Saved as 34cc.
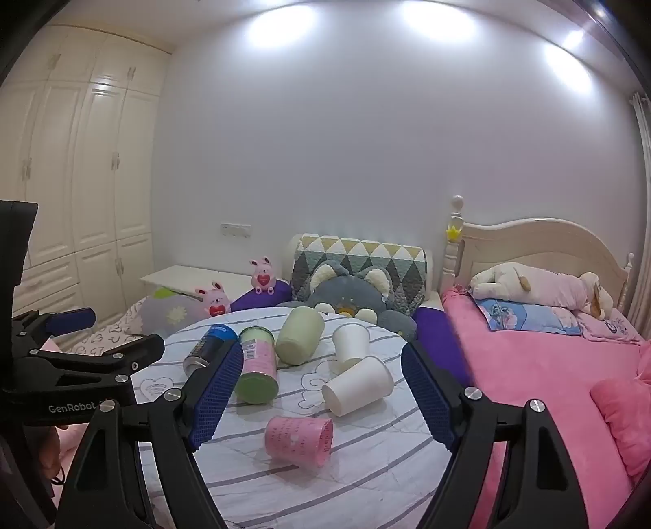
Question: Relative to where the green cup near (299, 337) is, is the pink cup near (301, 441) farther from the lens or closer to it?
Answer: Closer.

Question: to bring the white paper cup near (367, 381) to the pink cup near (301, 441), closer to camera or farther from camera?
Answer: Closer.

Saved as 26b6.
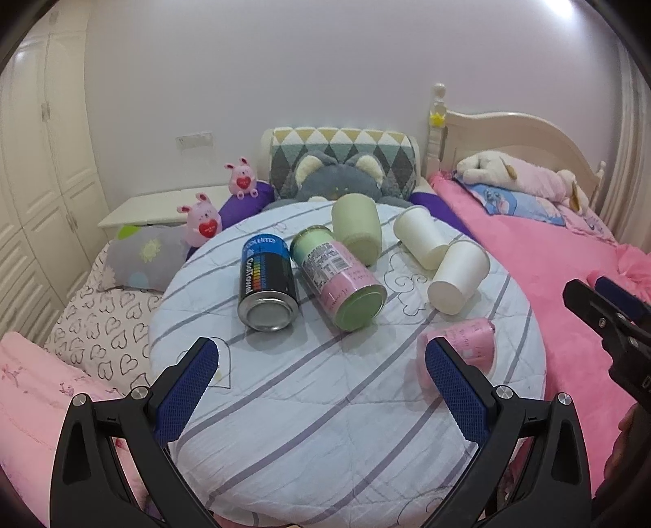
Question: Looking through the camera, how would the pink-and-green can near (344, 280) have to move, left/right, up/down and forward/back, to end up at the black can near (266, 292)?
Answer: Left 7.6 centimeters, down 1.1 centimeters and back 1.0 centimeters.

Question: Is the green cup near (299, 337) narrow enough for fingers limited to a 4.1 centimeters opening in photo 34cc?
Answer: No.

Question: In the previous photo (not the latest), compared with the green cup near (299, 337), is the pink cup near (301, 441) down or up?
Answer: Down.

